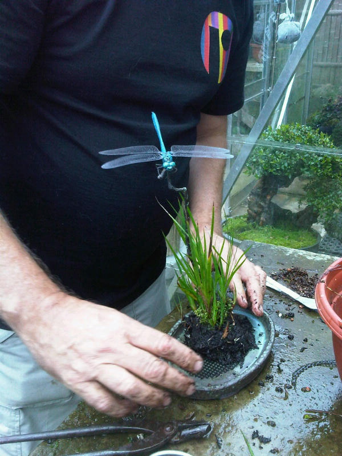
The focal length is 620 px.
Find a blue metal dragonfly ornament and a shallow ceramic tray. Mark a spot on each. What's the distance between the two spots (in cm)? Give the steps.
Blue metal dragonfly ornament: pixel (162, 155), depth: about 80.9 cm
Shallow ceramic tray: pixel (237, 375), depth: about 77.1 cm
Difference across the image: about 29.4 cm
Depth difference = 80.9 - 77.1 = 3.8 cm
Distance = sqrt(difference across the image^2 + depth difference^2) = sqrt(29.4^2 + 3.8^2) = 29.6 cm
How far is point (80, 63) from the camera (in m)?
0.75
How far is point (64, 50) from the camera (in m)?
0.74
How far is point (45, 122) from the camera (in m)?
0.78
